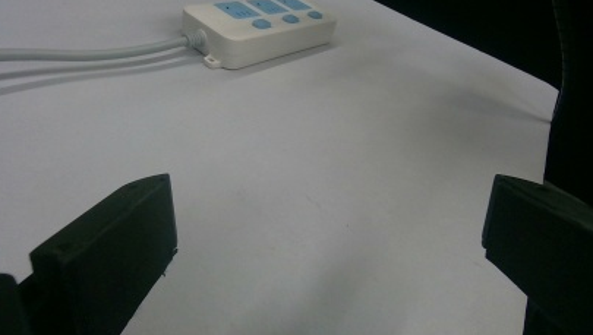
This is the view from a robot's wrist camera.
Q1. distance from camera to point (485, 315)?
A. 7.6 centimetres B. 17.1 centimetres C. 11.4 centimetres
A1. B. 17.1 centimetres

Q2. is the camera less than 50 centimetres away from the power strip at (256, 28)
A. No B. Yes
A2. B. Yes

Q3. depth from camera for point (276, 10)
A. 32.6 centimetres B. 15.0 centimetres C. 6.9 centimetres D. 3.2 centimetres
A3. A. 32.6 centimetres

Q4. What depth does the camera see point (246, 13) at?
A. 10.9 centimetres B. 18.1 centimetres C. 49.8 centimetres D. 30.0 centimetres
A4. D. 30.0 centimetres

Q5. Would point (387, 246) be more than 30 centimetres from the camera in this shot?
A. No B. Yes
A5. A. No

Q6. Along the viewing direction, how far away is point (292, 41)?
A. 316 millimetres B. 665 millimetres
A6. A. 316 millimetres

